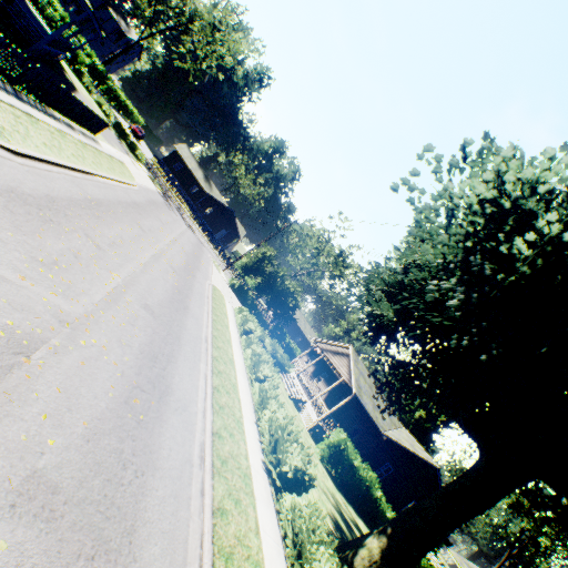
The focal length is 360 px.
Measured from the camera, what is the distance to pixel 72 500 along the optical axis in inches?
177

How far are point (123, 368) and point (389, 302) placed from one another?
13.7 metres

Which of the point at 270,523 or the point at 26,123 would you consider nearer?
the point at 270,523

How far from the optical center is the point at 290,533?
9.42 m

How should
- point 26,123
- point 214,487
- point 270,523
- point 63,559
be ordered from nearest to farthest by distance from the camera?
point 63,559
point 214,487
point 270,523
point 26,123

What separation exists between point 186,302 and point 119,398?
10.6 meters

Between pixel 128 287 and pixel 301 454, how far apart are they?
8.05 metres

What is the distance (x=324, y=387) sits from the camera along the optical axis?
37352mm

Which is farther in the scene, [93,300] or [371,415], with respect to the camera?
[371,415]

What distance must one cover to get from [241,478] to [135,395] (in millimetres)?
3959

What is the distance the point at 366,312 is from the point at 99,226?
1174 cm

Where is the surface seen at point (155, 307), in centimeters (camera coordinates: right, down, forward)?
(-449, 87, 1254)

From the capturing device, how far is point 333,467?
22693 millimetres

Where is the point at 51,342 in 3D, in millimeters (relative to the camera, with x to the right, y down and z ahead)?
(-4030, 1027, 6205)

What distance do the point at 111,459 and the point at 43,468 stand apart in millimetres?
1307

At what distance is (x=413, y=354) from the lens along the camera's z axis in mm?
18245

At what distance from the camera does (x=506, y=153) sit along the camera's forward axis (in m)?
9.32

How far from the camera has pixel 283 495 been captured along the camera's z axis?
10638 mm

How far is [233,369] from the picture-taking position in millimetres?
16592

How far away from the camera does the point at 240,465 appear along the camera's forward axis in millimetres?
9922

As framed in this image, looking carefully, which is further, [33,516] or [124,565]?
[124,565]

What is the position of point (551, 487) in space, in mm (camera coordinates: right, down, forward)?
(12129, 9236, 15446)

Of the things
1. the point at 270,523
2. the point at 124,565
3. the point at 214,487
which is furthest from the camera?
the point at 270,523
